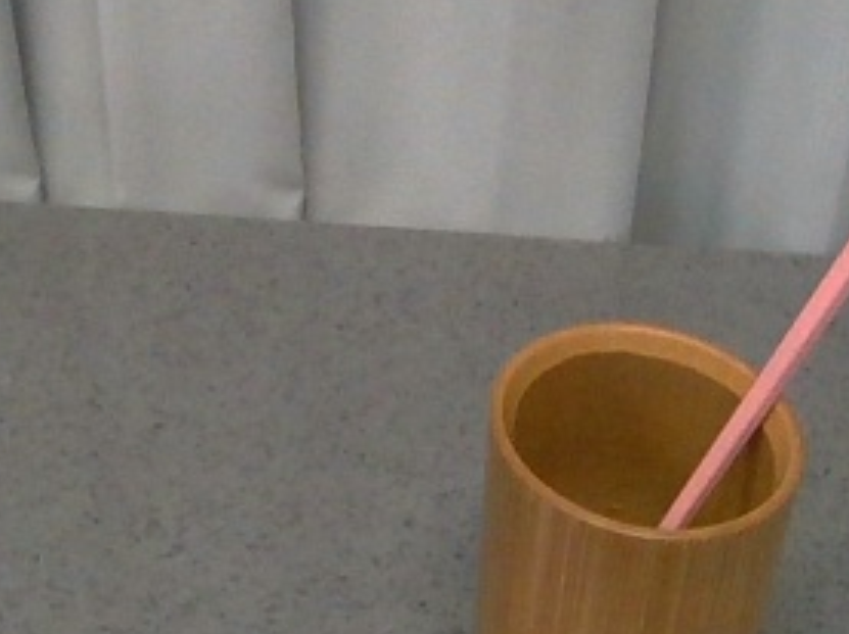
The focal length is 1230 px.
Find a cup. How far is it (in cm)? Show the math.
Pixel: (620, 626)
Edge pixels: (483, 571), (767, 589)
Span in the image = sqrt((767 - 483)^2 + (589 - 571)^2) = 285 px
Real span: about 7.5 cm
Distance from the camera = focal length * real span / span in the image = 1230 * 7.5 / 285 = 32.4 cm
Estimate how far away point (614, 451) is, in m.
0.374
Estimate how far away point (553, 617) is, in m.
0.320
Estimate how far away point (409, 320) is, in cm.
56.6
